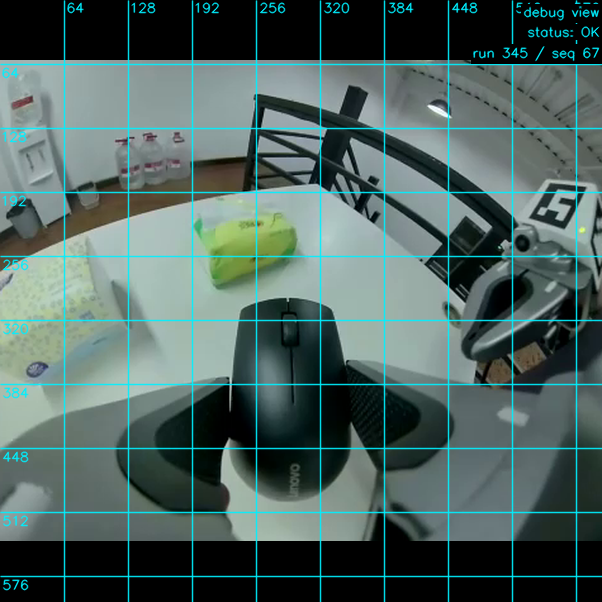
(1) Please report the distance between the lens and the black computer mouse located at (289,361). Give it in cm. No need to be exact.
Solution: 10
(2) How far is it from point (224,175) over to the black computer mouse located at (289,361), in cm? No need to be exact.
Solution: 251
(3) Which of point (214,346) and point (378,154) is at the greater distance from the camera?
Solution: point (378,154)
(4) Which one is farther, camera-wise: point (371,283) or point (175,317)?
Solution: point (371,283)
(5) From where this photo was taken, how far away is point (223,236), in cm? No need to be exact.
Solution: 22
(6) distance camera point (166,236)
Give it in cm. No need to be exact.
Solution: 26
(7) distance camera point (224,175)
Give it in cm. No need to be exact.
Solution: 188
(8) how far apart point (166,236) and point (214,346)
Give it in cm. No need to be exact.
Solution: 21
